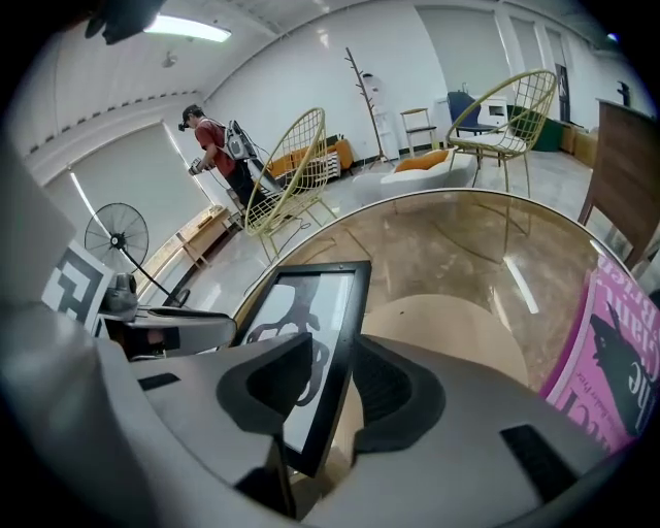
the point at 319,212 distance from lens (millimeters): 1589
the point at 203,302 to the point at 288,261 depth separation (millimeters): 987
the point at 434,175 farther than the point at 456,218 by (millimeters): 381
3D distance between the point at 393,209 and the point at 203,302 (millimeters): 1779
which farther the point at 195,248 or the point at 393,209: point at 195,248
